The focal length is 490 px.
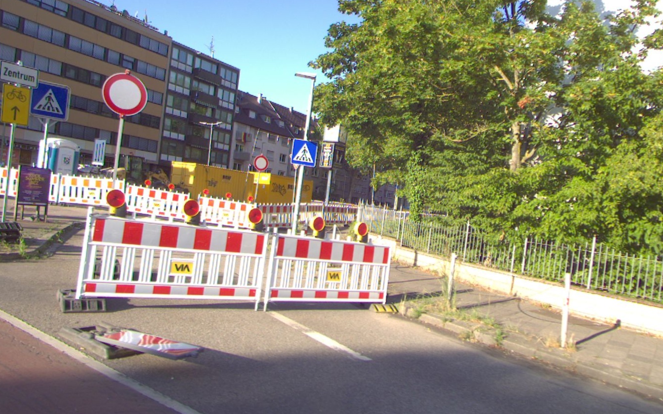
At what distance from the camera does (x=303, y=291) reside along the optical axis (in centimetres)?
868

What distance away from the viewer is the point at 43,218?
46.1ft

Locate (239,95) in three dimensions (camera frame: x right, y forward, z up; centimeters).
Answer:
(-1440, 7886, 1693)

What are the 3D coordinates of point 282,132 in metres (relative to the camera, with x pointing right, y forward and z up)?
(-7.83, 80.83, 11.71)

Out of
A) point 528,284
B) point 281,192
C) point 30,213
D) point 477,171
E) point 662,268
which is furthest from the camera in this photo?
point 281,192

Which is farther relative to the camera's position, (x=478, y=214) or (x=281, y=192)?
(x=281, y=192)

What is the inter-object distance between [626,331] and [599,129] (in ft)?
11.7

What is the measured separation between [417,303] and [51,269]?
18.6ft

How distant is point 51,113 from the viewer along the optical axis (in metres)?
12.3

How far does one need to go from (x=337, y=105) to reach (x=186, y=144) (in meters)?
52.6

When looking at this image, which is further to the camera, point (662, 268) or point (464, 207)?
point (464, 207)

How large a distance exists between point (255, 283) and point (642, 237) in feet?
23.0

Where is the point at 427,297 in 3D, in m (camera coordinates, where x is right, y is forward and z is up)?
(1.59, 7.96, -1.44)

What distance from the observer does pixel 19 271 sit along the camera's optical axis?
287 inches

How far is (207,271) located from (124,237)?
368 cm

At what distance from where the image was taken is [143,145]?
59.6 m

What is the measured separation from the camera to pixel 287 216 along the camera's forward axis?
76.7 feet

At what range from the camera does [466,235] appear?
38.8ft

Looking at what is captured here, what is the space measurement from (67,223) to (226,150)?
5870 centimetres

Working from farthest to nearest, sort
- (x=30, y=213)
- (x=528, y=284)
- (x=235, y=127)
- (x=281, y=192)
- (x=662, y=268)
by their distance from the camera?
(x=235, y=127)
(x=281, y=192)
(x=30, y=213)
(x=528, y=284)
(x=662, y=268)

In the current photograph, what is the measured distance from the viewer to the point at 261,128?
75.5 metres

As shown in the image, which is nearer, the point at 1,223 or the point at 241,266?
the point at 241,266

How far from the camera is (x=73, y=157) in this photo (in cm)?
2134
